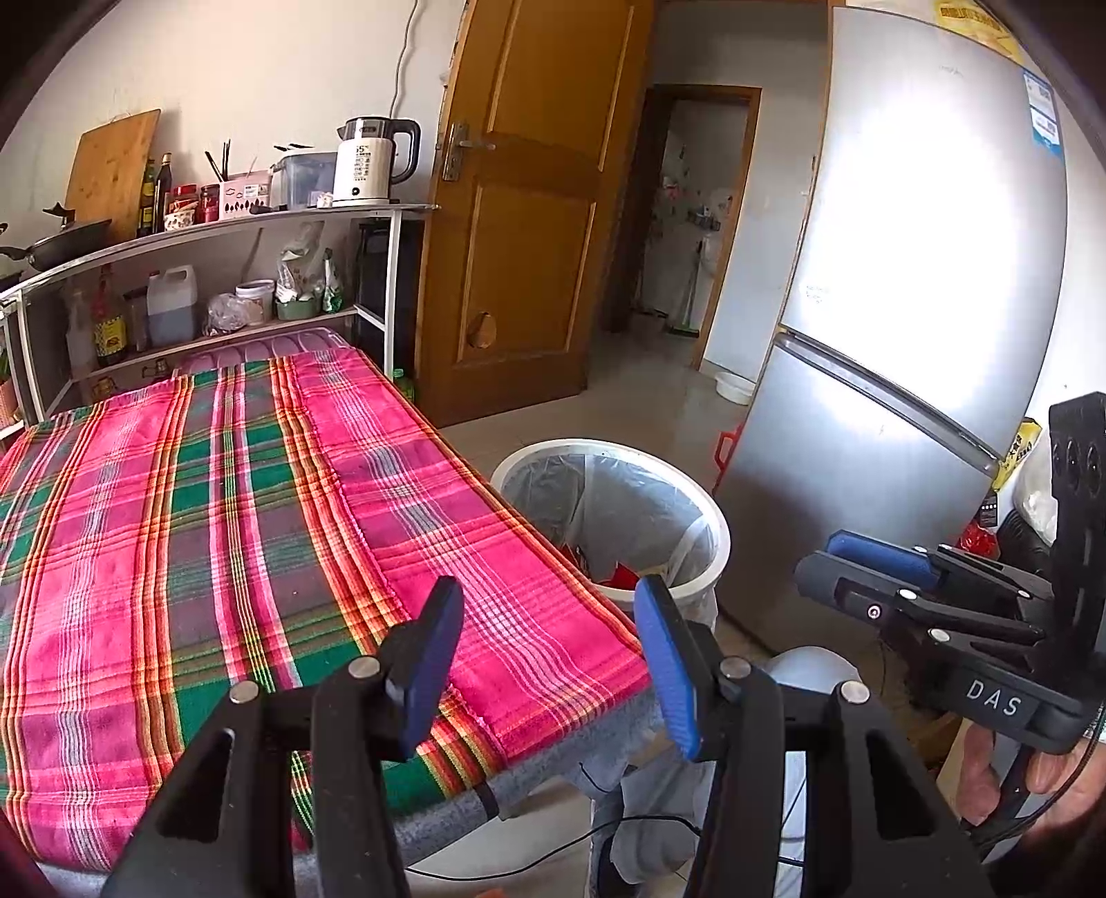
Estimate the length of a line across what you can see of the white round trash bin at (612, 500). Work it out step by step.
Physical size: about 23.8 cm
Edge pixels: (495, 471), (727, 558)
Size in the image = sqrt((727 - 495)^2 + (558 - 471)^2) = 248 px
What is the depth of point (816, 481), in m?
0.648
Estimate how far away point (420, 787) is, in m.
0.134
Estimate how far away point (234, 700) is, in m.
0.056
